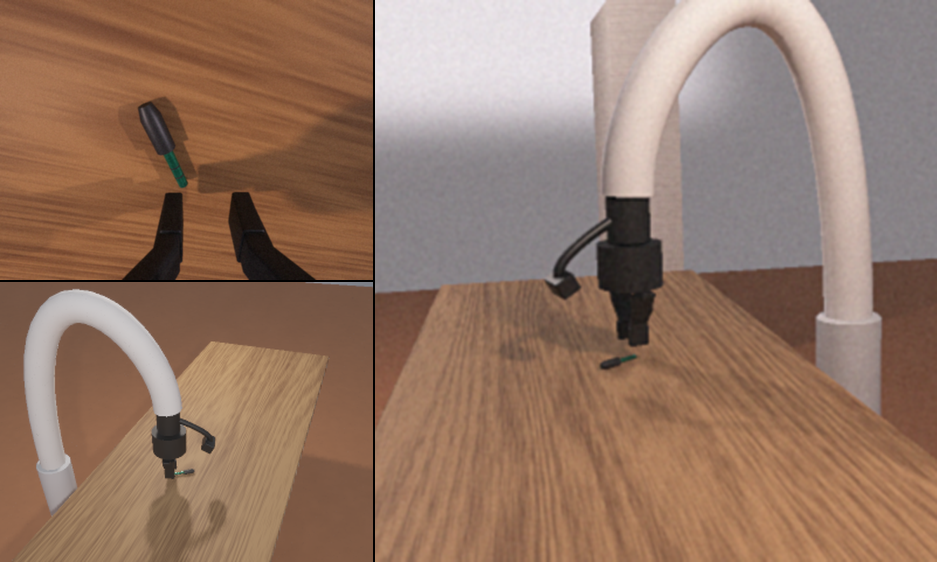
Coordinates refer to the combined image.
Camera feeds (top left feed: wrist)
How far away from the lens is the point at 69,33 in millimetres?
84

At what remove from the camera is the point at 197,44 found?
8.8 cm

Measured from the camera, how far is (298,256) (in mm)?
179

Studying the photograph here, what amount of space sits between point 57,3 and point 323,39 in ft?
0.393

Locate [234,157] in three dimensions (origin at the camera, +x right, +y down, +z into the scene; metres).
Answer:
(0.031, 0.011, 0.120)

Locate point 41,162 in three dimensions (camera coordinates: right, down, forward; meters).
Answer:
(-0.091, 0.014, 0.118)

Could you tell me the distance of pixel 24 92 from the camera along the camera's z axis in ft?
0.316

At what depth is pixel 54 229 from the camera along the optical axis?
0.149 meters

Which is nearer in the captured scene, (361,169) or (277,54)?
(277,54)

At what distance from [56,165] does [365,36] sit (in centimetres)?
18.2

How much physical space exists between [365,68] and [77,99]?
0.491ft

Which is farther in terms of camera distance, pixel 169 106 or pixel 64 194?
pixel 64 194

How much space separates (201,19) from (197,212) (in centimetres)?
12.6

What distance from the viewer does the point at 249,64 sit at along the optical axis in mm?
93

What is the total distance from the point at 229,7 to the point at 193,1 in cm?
1.6

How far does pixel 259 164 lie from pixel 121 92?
0.095m

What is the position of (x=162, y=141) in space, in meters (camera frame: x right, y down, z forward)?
(-0.013, 0.001, 0.100)

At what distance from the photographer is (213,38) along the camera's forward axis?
8.7 cm

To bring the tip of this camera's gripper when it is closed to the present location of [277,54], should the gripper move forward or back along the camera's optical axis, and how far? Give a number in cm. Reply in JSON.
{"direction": "back", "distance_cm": 1.9}

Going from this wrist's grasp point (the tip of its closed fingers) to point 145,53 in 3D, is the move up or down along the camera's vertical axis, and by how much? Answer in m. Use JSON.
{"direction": "up", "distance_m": 0.081}

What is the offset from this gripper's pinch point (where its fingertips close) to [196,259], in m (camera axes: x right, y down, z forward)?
(-0.003, 0.072, 0.066)

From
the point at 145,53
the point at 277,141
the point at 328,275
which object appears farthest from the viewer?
the point at 328,275

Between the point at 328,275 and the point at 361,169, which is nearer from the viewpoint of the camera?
the point at 361,169

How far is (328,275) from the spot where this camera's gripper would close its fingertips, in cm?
19.5

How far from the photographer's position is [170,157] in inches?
4.25

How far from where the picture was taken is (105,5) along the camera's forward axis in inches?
3.13

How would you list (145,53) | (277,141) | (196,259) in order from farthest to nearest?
(196,259) > (277,141) > (145,53)
